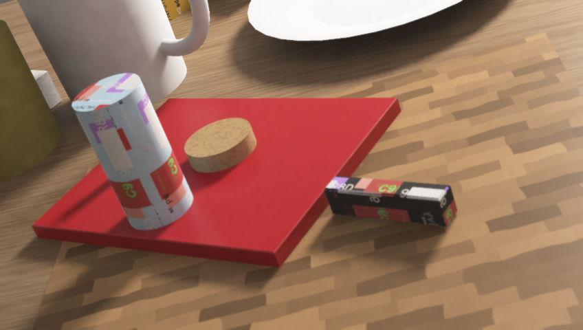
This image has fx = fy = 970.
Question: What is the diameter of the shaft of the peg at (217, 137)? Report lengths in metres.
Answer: 0.03 m

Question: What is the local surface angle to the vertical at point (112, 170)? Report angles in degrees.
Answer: 0°

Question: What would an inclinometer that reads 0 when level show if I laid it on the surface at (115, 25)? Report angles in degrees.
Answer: 89°

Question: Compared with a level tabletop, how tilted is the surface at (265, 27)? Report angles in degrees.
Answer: 13°

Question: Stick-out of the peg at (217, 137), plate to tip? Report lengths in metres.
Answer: 0.01 m

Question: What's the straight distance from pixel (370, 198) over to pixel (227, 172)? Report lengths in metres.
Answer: 0.09 m

